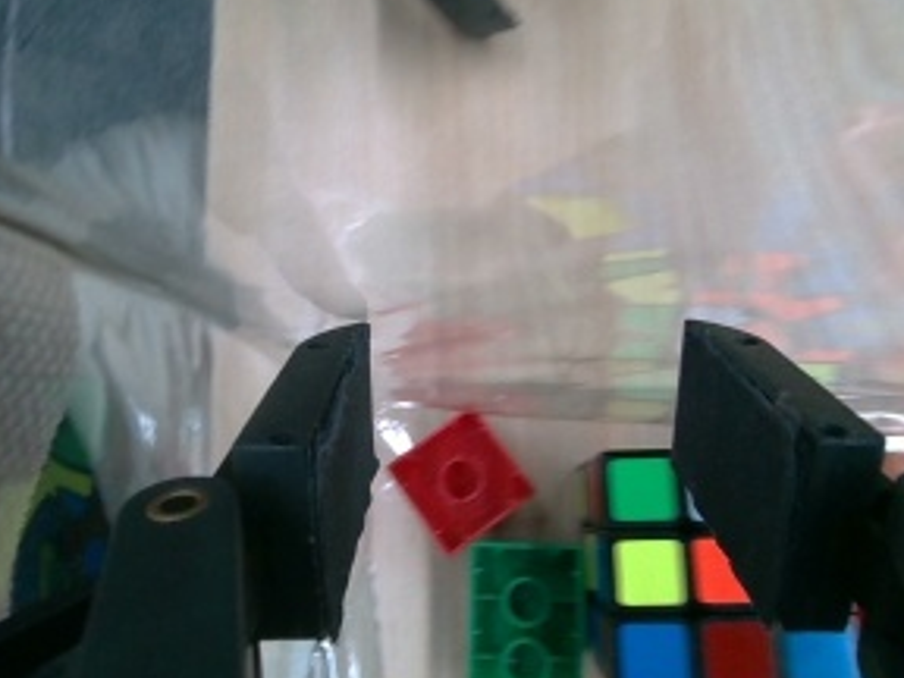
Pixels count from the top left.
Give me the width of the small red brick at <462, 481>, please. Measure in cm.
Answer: 3.1 cm
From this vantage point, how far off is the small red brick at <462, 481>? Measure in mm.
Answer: 200 mm
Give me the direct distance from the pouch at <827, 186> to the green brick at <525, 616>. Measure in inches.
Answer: 6.9 in
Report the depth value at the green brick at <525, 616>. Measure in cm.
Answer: 18.8 cm
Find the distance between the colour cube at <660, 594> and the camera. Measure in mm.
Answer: 155 mm
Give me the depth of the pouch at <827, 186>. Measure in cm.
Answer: 23.4 cm
